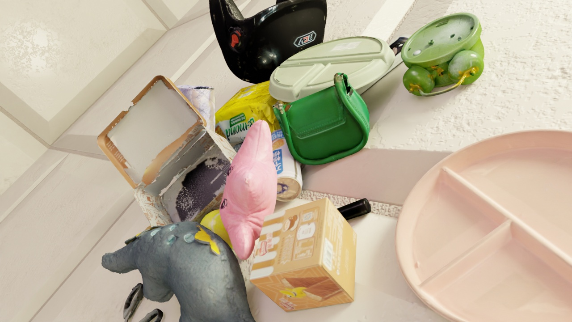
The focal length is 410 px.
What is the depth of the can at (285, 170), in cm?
67.2
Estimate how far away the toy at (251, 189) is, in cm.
55.9
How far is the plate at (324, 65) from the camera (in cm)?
72.9
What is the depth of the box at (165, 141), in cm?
71.5
